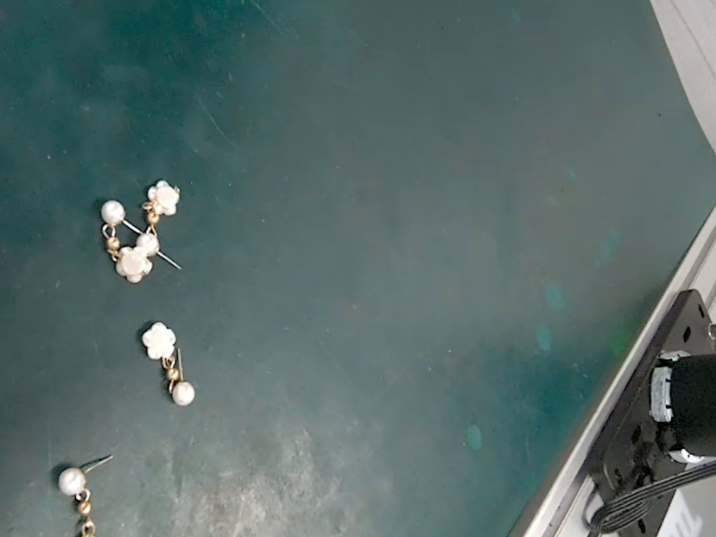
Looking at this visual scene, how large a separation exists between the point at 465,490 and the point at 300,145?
0.18 meters

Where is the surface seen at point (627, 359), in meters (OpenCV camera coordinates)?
(0.179, 0.061, 0.422)

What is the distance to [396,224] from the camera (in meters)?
0.30

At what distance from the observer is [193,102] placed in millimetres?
230

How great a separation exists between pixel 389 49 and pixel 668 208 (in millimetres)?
310

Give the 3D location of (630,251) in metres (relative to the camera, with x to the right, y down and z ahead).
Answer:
(0.192, -0.008, 0.459)

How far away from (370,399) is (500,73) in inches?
8.67

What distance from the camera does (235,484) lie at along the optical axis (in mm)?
207

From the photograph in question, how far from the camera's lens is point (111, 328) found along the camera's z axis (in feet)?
0.62

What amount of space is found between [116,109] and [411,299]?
0.16 metres

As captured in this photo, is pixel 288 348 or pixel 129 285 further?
pixel 288 348

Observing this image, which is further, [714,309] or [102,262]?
[714,309]

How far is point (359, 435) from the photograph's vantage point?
0.25 m

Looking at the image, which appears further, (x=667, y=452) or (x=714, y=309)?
(x=714, y=309)

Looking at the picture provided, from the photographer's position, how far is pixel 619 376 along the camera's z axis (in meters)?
0.41

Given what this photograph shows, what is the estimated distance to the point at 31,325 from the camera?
6.70 inches

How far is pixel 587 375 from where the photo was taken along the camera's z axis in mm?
388

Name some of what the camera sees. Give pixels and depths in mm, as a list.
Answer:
- pearl earrings (168, 362): 199 mm
